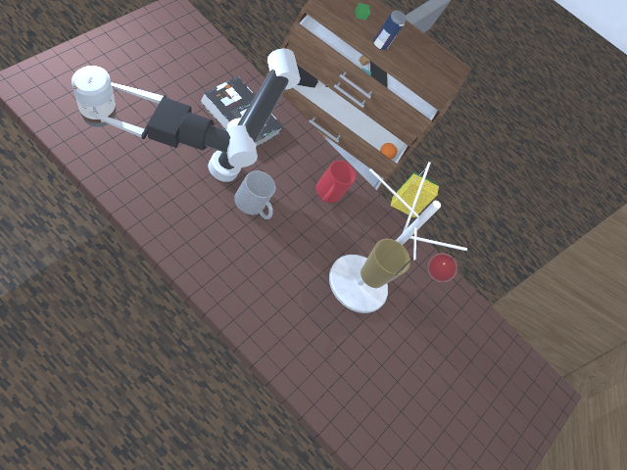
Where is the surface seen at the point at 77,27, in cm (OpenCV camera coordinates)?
(-93.1, -81.9, 326.9)

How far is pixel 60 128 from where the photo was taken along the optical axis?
75.23 inches

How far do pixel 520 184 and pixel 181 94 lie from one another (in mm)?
2201

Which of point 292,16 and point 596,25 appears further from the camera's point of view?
point 596,25

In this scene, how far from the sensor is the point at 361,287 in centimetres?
201.7

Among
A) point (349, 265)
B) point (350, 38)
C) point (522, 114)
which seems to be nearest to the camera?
point (349, 265)

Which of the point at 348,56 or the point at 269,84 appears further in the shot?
the point at 348,56

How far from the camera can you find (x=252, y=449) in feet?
8.798

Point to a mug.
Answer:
(335, 181)

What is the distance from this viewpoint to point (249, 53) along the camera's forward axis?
3.585 meters

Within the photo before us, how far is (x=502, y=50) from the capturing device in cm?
435.6

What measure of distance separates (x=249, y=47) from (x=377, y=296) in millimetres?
1903

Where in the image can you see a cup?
(389, 259)

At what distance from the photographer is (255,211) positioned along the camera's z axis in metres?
1.997

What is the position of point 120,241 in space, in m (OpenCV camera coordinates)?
(-0.671, 0.022, 2.868)

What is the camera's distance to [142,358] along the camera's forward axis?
268.6 cm

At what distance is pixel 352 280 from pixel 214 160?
17.51 inches

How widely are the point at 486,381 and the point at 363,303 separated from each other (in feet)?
1.206

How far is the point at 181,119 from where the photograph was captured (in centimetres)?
166.5
